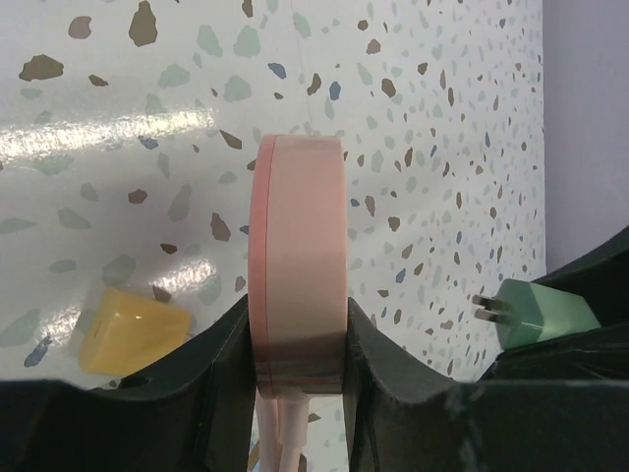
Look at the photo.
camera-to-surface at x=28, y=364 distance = 19.0 cm
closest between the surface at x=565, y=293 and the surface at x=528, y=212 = The surface at x=565, y=293
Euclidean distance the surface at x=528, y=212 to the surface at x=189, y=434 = 66.3 cm
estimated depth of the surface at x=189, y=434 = 6.4 cm
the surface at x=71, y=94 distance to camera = 19.1 cm
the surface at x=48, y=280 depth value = 19.2 cm
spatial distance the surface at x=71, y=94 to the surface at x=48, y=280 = 9.5 cm
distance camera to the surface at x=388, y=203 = 37.1 cm
